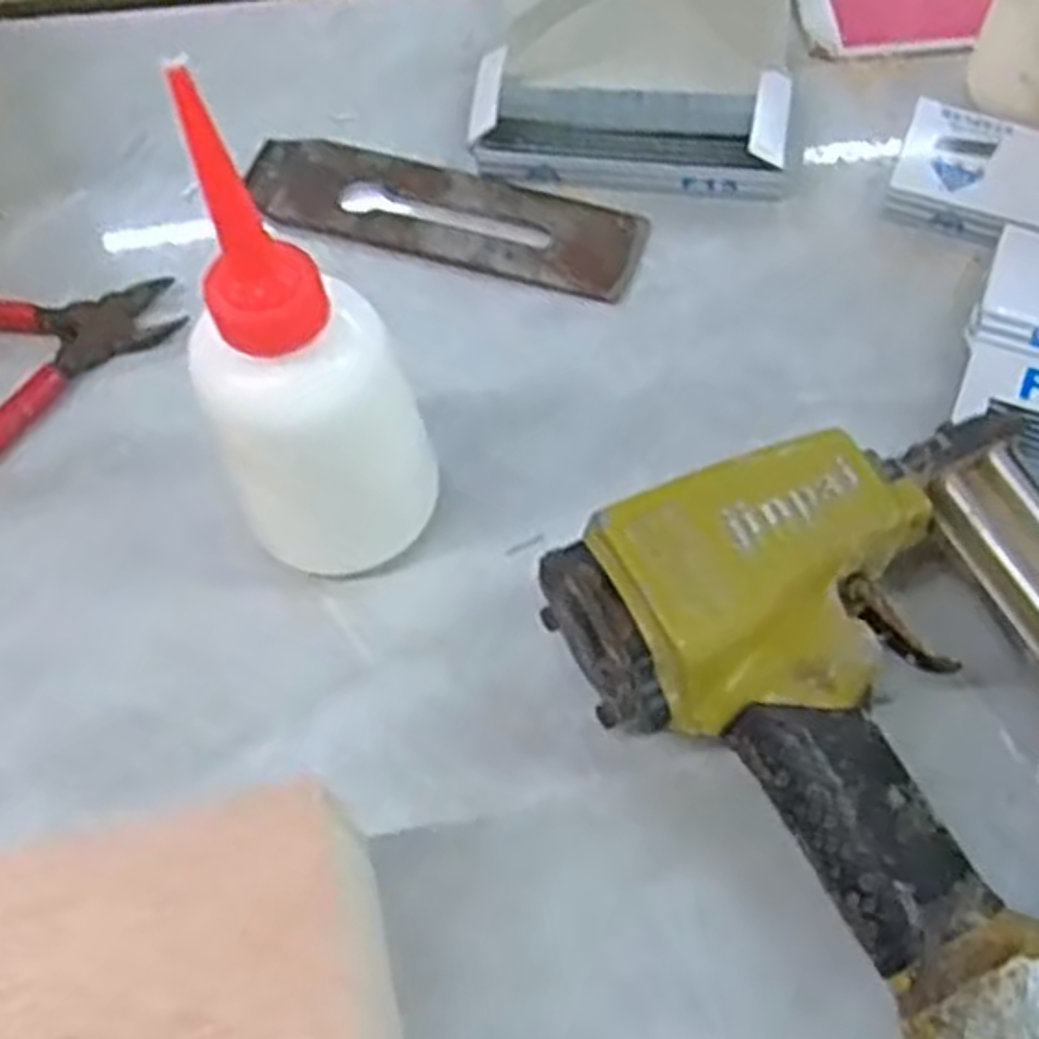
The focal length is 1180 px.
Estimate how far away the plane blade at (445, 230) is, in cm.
46.5
